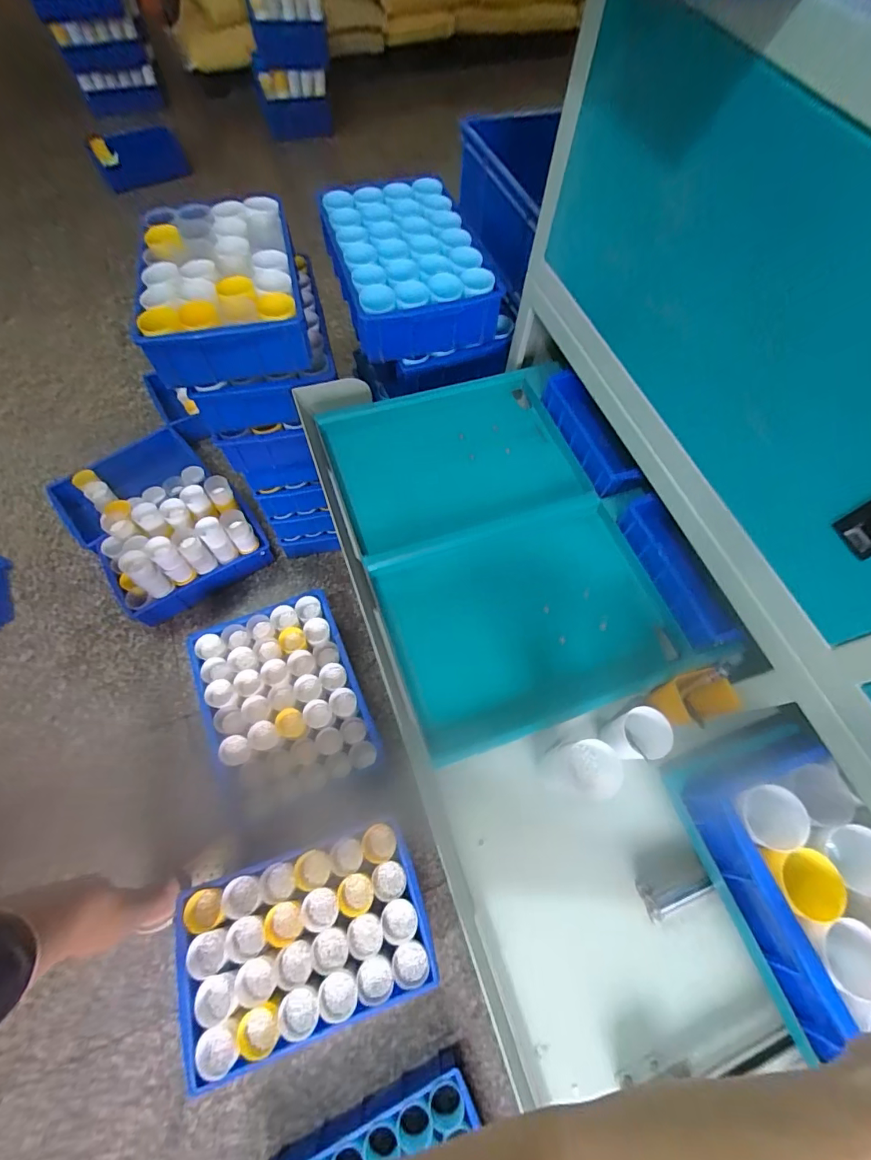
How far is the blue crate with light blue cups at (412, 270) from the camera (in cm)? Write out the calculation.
Edge pixels: (385, 183), (444, 355)
True span ≈ 36.7 cm
Apparent span = √((444 - 385)² + (355 - 183)²) = 182 px
Focal length ≈ 460 px
Depth = focal length × true span / apparent span = 460 × 36.7 / 182 = 92.8 cm
